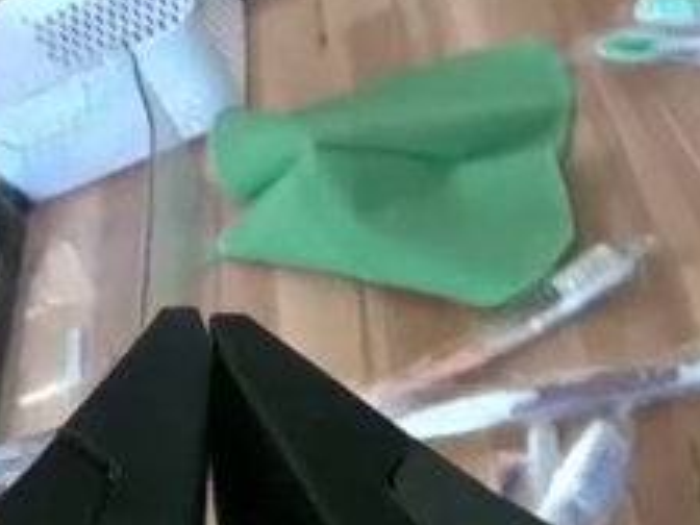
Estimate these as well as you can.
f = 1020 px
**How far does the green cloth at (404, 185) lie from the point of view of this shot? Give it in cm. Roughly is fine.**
53 cm

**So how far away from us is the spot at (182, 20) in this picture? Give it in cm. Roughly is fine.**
59 cm

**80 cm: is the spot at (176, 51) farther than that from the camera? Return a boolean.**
false

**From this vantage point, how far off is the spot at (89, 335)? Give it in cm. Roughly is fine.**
59 cm

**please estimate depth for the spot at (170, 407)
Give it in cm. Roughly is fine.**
8 cm

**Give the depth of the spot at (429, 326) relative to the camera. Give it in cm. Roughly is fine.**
50 cm

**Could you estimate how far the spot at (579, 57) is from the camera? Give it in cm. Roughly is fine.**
56 cm

